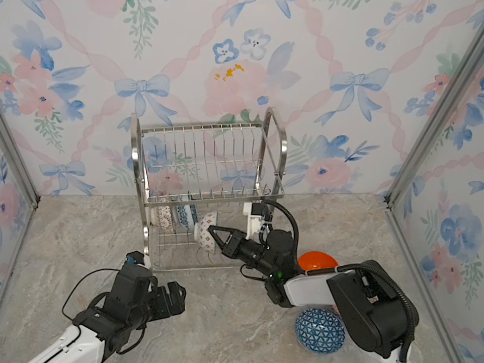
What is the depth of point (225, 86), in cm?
97.4
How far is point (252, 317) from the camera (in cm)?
96.4
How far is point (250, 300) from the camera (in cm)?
99.5
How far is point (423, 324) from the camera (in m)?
0.950
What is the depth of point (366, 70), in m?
0.939
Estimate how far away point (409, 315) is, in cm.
53.9
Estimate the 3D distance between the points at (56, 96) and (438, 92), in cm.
100.0
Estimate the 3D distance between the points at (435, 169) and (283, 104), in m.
0.472
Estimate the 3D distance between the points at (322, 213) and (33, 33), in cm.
93.3
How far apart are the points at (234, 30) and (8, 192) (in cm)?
77.8
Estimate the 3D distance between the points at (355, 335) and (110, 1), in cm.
82.6
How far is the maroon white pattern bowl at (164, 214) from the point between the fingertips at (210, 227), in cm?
13.9
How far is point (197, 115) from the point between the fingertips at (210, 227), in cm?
32.4
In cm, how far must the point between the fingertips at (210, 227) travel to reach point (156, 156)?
33.0
